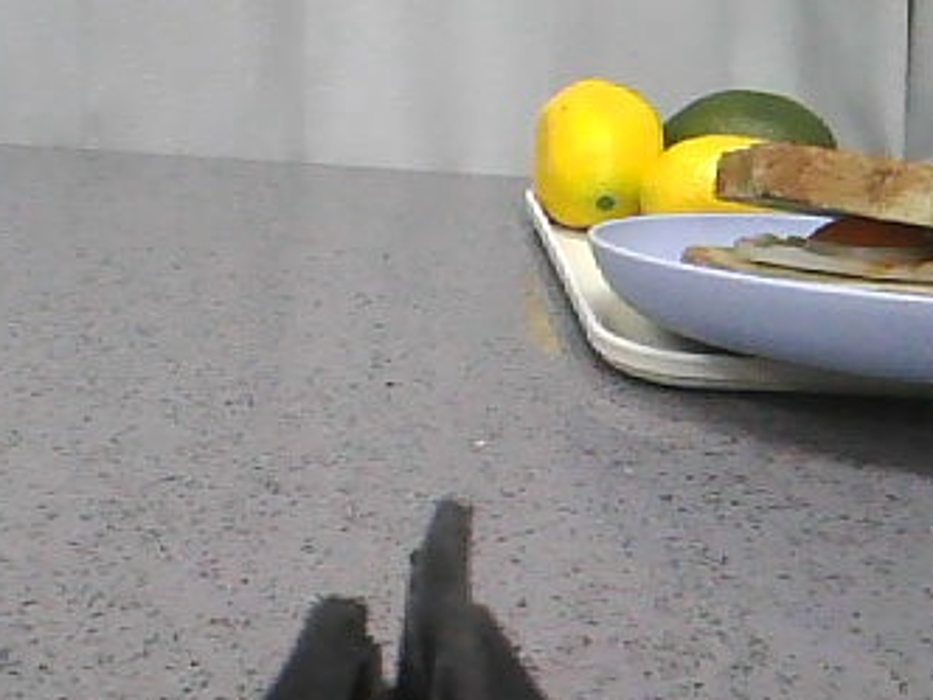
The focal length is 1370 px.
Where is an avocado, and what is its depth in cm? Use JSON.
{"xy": [751, 113], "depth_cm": 63.9}
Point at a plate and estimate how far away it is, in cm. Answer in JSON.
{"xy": [920, 324], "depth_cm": 38.9}
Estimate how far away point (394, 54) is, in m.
0.759
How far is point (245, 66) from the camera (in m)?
0.756
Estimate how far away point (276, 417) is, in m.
0.422
